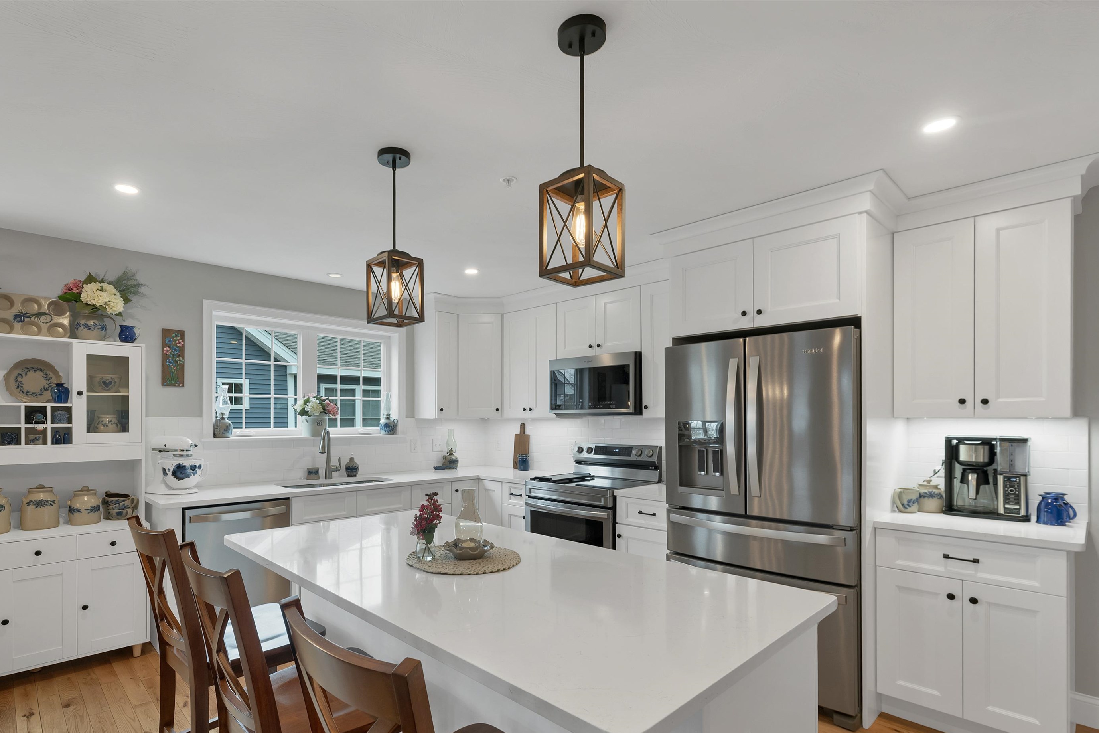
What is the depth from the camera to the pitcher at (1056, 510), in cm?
224.8
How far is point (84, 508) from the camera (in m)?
2.885
